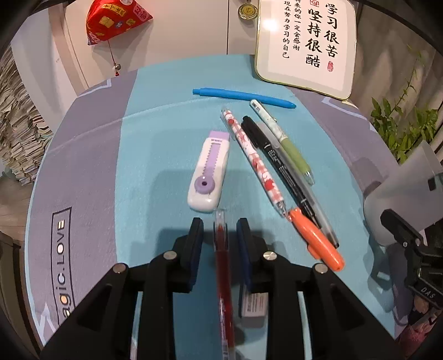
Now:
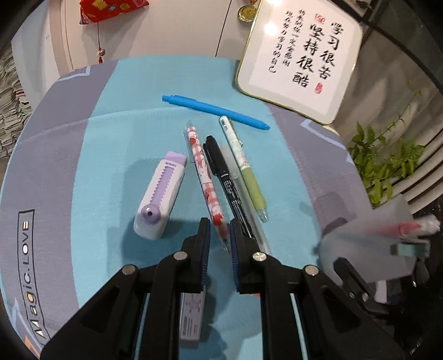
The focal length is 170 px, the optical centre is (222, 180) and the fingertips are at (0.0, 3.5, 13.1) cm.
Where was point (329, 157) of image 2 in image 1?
[355, 128]
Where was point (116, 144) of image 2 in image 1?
[155, 134]
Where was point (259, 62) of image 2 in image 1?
[272, 50]
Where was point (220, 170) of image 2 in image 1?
[261, 143]
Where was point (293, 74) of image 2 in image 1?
[304, 57]
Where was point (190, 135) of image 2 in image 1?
[228, 117]
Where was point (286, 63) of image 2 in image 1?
[296, 47]
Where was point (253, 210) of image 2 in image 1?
[300, 174]
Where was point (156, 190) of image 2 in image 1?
[207, 163]
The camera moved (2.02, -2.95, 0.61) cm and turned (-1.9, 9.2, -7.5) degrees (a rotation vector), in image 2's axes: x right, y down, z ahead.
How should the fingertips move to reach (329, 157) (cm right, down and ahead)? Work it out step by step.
Match in image 1: (355, 128)
Lens distortion: too large to triangulate
Depth by eye ≈ 22.2 cm
Right of the camera ≈ 16.5 cm
Down from the camera ≈ -3.5 cm
From the fingertips = (right, down, depth) - fingertips = (16.5, -3.5, 22.2) - (0.0, 3.5, 13.1) = (16.5, -7.0, 9.1) cm
Between the fingers? no
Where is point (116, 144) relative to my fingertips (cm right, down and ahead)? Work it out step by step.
Match in image 1: (155, 134)
Lens distortion: large, but it has little effect on this depth
Without the rotation = (155, 134) rotated by (1.9, -9.2, 7.5) degrees = (128, 113)
Parallax in y = 113 - 144 = -31 px
Pixels from centre = 113 - 180 = -67 px
Depth = (focal length * move down - pixels from centre * move ahead) / parallax = (170 * (-2.95) - (-67) * 0.61) / (-31) = (-501.5 - (-40.87)) / (-31) = -460.63 / (-31) = 14.9 cm
Right of the camera ≈ -11.1 cm
Down from the camera ≈ -3.7 cm
From the fingertips = (right, down, depth) - fingertips = (-11.1, -3.7, 14.9) - (0.0, 3.5, 13.1) = (-11.1, -7.2, 1.8) cm
Between the fingers? no
